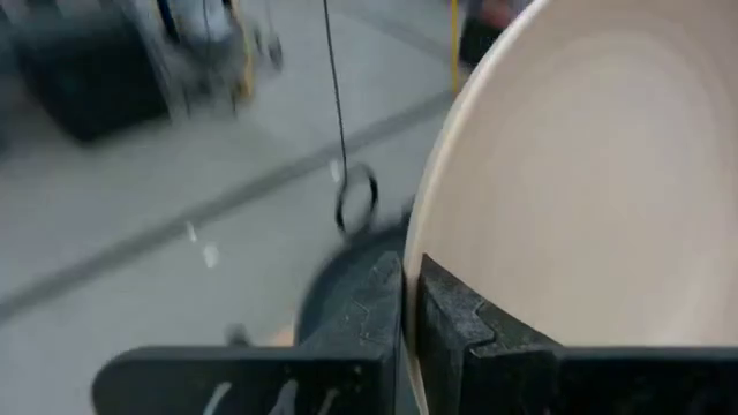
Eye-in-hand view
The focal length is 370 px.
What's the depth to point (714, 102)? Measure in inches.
roughly 5.9 inches

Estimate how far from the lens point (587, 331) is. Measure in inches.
roughly 6.0 inches

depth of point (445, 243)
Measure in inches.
roughly 4.7 inches

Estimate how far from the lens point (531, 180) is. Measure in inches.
roughly 5.1 inches

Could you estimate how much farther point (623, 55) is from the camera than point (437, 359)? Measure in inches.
roughly 2.3 inches

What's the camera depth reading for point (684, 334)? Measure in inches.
roughly 6.7 inches

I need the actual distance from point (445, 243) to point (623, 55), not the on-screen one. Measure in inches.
roughly 3.7 inches

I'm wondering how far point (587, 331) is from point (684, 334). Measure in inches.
roughly 2.2 inches

